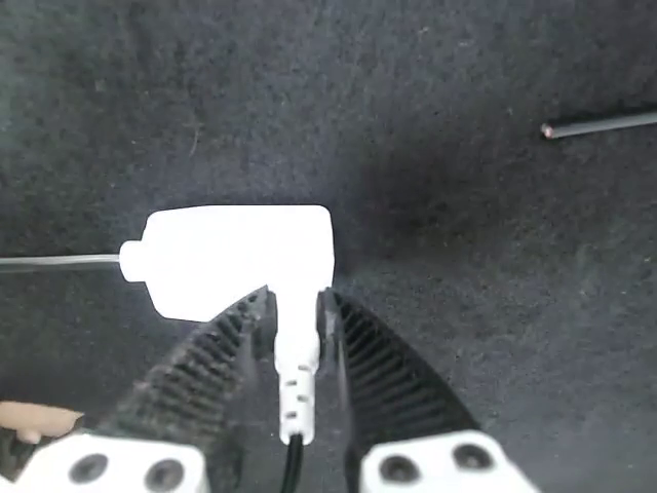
closest between the spot at pixel (151, 475) and the plug at pixel (297, 384) - the spot at pixel (151, 475)
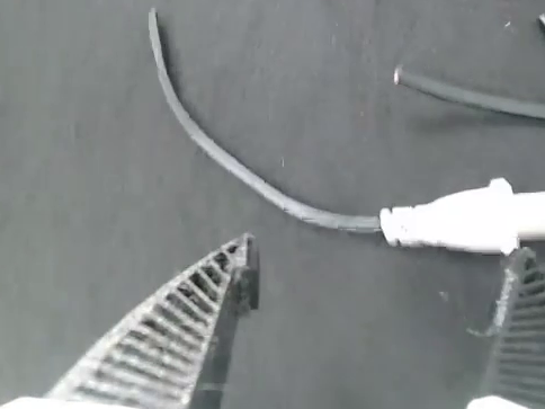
closest between the spot at pixel (60, 107) and the spot at pixel (274, 327) - the spot at pixel (274, 327)
